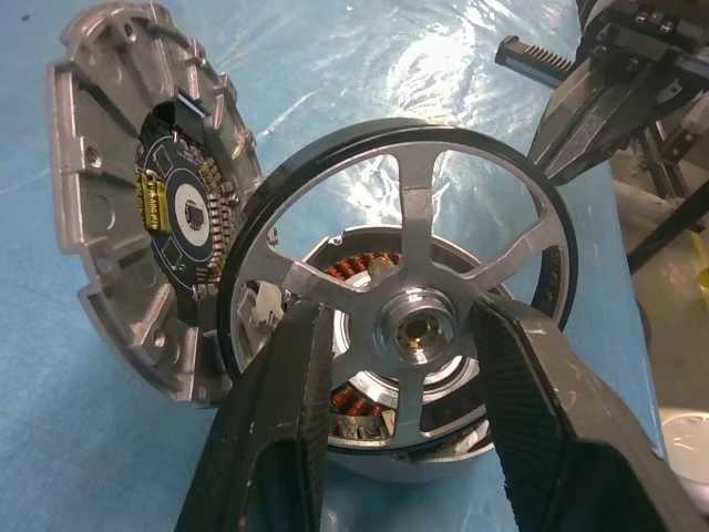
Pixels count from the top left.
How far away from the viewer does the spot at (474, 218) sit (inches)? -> 10.8
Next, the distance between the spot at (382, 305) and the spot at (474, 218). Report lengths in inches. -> 7.8
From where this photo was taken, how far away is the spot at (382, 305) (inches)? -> 3.6
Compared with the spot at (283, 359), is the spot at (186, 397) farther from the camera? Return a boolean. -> True
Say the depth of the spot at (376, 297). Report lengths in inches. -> 3.6
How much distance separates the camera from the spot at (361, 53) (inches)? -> 15.5
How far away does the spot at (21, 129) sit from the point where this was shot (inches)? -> 9.4
